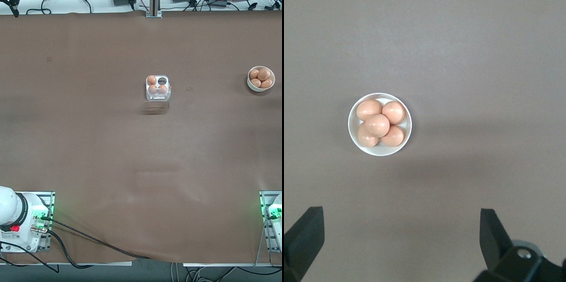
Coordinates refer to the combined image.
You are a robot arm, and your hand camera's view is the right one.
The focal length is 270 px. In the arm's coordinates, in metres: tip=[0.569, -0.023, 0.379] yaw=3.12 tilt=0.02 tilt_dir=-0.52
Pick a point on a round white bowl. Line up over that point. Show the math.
Round white bowl: at (380, 124)
Spot straight below the gripper: (418, 127)
Error right in the picture ≈ -0.064 m
Error up in the picture ≈ 0.017 m
Picture right, in the arm's axes = (cos(yaw), sin(yaw)) = (cos(3.12), sin(3.12)) = (-1.000, 0.022)
Picture up, in the arm's axes = (-sin(yaw), cos(yaw)) = (-0.022, -1.000)
Move = error right * picture right + error up * picture up = -0.064 * (-1.000, 0.022) + 0.017 * (-0.022, -1.000) = (0.064, -0.018) m
Goal = tip + move = (0.569, -0.023) + (0.064, -0.018) = (0.633, -0.041) m
Length of the move = sqrt(0.064^2 + (-0.018)^2) = 0.066 m
Lined up to begin with (within 0.02 m)? 0.066 >= 0.02, so no
